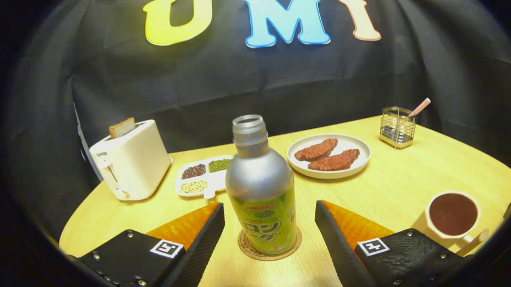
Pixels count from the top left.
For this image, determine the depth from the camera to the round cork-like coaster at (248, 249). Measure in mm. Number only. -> 205
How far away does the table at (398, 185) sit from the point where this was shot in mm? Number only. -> 259
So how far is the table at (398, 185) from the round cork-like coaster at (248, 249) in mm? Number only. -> 297
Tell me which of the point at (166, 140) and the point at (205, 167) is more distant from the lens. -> point at (166, 140)
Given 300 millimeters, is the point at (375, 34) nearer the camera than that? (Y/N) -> N
